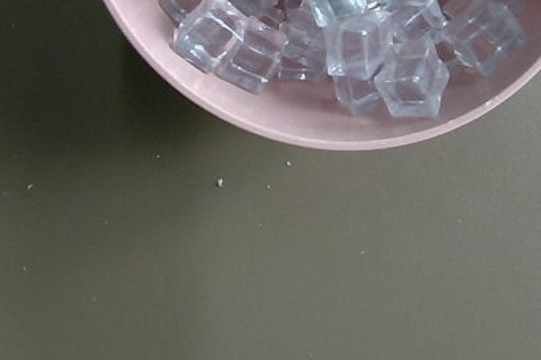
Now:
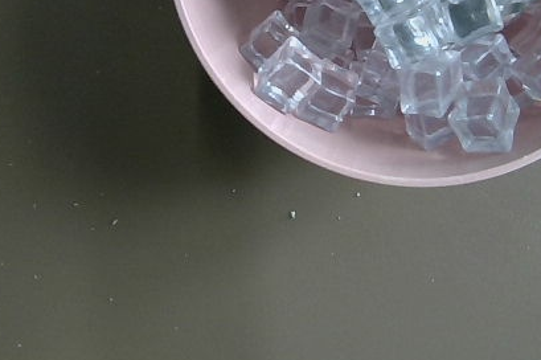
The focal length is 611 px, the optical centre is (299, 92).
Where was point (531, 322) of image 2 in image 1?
[458, 295]
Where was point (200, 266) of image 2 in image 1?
[120, 235]
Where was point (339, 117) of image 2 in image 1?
[265, 78]
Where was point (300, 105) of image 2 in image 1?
[222, 63]
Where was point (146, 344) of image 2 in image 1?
[61, 316]
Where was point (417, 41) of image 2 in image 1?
out of view
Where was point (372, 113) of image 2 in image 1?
[302, 77]
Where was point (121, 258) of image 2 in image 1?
[35, 225]
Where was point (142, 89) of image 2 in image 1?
[61, 46]
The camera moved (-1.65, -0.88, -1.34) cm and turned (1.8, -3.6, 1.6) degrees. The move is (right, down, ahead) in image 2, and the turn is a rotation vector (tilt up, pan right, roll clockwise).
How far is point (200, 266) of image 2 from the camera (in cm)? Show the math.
Match in image 1: (120, 235)
Lens distortion: small
With the camera's turn undone = (120, 235) rotated by (-1.8, 3.6, -1.6) degrees = (164, 257)
Shift in x = 164 - 200 = -36 px
Pixels from centre = 164 - 299 = -135 px
Depth = (focal length × move right - pixels from centre × move ahead) / shift = (611 × (-1.65) - (-135) × (-1.34)) / (-36) = (-1008.15 - 180.9) / (-36) = -1189.05 / (-36) = 33.0 cm
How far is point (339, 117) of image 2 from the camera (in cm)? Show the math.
Match in image 1: (265, 78)
Lens distortion: small
With the camera's turn undone = (265, 78) rotated by (-1.8, 3.6, -1.6) degrees = (303, 98)
Shift in x = 303 - 339 = -36 px
Pixels from centre = 303 - 299 = 4 px
Depth = (focal length × move right - pixels from centre × move ahead) / shift = (611 × (-1.65) - 4 × (-1.34)) / (-36) = (-1008.15 - (-5.36)) / (-36) = -1002.79 / (-36) = 27.9 cm
